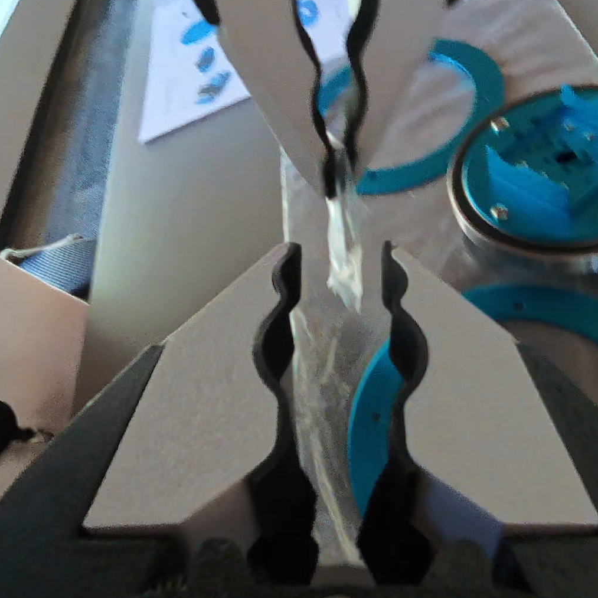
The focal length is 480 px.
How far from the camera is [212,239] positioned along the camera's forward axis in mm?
279

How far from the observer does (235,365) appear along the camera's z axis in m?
0.091

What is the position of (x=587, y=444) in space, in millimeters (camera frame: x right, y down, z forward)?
(45, 23, 69)

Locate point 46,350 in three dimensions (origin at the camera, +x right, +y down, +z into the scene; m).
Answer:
(-0.137, 0.029, 0.279)

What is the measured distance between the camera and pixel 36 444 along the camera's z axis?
243 millimetres

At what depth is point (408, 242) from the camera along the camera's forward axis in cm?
21.8

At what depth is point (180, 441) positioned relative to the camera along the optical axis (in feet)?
0.252

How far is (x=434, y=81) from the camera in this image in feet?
0.880

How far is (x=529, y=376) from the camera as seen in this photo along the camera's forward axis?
82 mm

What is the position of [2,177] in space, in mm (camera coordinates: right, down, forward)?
(-1172, -486, 2046)

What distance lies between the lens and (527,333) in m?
0.173

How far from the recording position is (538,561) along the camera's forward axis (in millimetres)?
56
